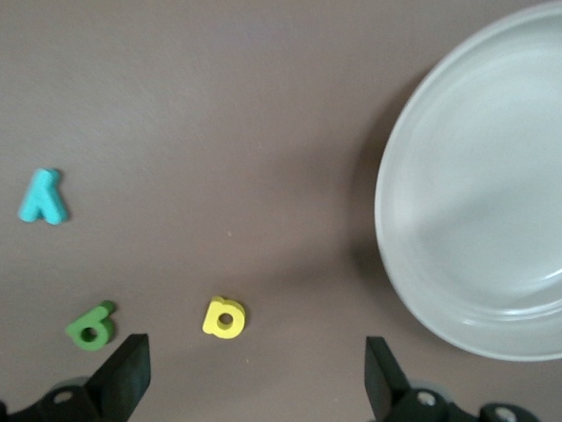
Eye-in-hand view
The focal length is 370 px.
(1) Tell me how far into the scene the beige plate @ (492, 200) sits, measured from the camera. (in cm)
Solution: Its depth is about 22.1 centimetres.
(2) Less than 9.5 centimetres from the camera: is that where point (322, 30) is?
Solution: no
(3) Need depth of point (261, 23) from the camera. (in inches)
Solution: 8.1 inches, roughly.
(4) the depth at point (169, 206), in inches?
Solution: I'd say 9.0 inches.
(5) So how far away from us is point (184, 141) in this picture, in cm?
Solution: Roughly 21.9 centimetres.
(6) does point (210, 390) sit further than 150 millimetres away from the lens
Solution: yes
